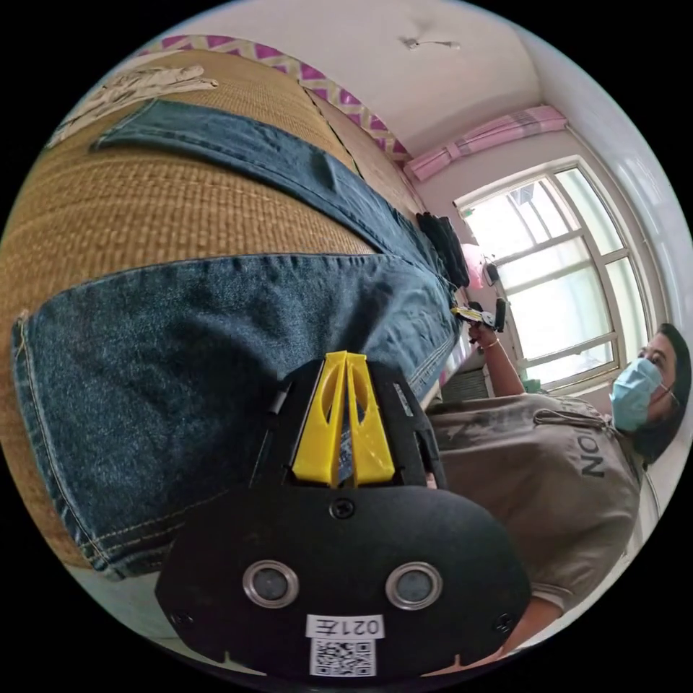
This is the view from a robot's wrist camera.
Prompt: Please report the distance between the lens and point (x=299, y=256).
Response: It's about 10.7 inches away.

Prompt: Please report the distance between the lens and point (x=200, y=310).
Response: It's about 6.2 inches away.

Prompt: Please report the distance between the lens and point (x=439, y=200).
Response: It's about 95.5 inches away.

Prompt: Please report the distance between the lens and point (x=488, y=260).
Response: It's about 94.7 inches away.

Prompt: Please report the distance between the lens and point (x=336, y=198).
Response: It's about 15.6 inches away.

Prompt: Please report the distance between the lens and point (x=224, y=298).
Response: It's about 7.0 inches away.

